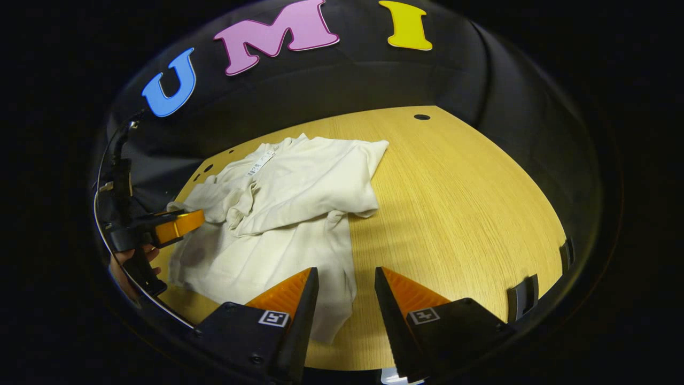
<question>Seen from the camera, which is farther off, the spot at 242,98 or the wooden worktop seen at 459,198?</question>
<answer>The spot at 242,98</answer>
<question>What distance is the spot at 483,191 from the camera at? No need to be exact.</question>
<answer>23 centimeters</answer>
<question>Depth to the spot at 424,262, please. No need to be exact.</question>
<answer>18 centimeters</answer>
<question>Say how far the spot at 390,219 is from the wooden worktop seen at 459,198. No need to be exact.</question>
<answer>13 centimeters</answer>
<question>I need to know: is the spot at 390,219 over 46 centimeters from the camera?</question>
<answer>No</answer>
